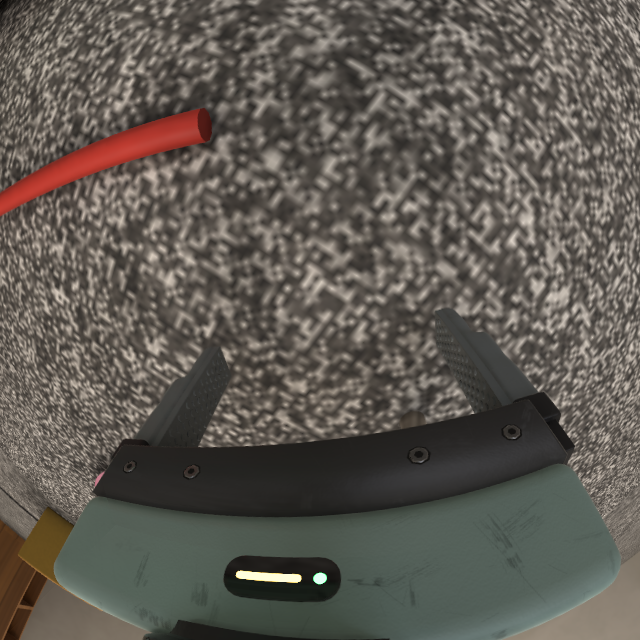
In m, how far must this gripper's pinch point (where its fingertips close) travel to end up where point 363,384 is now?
0.060

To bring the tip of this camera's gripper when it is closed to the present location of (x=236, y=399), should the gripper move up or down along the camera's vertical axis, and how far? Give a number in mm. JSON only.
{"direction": "down", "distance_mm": 44}

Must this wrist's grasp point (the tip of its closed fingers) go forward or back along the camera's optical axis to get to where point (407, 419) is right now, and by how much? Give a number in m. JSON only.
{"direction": "forward", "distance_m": 0.048}

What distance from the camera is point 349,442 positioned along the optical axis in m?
0.062

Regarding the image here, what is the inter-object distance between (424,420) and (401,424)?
0.017 m

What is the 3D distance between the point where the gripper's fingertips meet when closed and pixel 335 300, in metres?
0.033

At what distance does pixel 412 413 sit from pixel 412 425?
0.47 inches

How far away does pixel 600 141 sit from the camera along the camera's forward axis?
0.381 feet

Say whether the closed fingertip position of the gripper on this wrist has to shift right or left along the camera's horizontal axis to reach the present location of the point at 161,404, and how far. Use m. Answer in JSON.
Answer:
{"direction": "left", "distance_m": 0.070}

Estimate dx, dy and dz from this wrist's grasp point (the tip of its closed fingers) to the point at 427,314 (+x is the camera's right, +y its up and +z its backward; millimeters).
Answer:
(61, 16, -23)

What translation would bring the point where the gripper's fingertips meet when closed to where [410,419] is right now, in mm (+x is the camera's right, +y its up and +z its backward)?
(60, -57, -46)

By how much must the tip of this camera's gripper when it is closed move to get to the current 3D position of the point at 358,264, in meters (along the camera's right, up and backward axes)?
(0.018, 0.044, -0.013)

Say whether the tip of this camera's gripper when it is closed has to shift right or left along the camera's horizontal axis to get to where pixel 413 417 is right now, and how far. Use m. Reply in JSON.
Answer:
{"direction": "right", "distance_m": 0.062}

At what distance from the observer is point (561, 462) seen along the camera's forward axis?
0.136 ft

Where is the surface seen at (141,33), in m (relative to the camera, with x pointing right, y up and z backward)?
(-0.113, 0.182, -0.105)

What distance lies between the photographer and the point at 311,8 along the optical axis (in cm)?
10.4

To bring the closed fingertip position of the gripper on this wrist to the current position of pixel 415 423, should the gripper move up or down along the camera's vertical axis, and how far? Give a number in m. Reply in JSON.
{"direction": "down", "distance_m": 0.058}

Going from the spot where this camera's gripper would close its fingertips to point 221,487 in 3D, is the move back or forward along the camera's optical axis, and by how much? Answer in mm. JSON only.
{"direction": "back", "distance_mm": 97}

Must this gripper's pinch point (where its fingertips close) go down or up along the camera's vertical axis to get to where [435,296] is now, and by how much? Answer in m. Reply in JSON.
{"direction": "up", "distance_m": 0.027}
